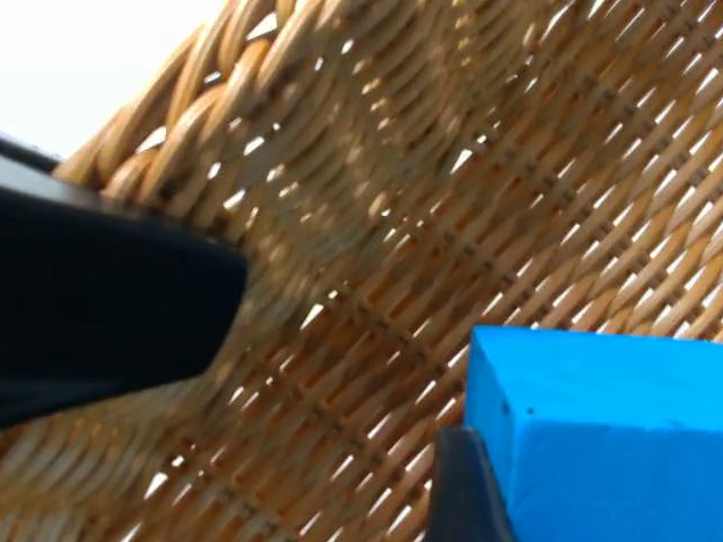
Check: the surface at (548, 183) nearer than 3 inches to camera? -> no
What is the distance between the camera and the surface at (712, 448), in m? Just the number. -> 0.089
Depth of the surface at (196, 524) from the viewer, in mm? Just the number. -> 144
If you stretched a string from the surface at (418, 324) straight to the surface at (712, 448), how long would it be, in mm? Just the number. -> 75
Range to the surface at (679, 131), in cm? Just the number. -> 16.5
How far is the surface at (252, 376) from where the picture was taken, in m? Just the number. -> 0.151
